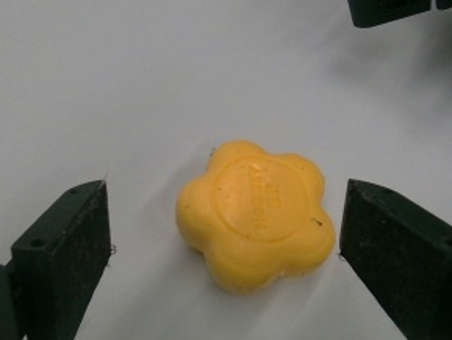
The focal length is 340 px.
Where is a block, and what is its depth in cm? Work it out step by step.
Position in the image: (257, 212)
Edge pixels: (181, 236), (322, 189)
Size in pixels = √((322 - 181)² + (236 - 189)²) = 149 px
Physical size ≈ 6.1 cm
Distance from the camera = focal length · physical size / size in pixels = 340 · 6.1 / 149 = 13.9 cm
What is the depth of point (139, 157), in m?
0.185
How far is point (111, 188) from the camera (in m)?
0.175
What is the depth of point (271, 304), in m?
0.148
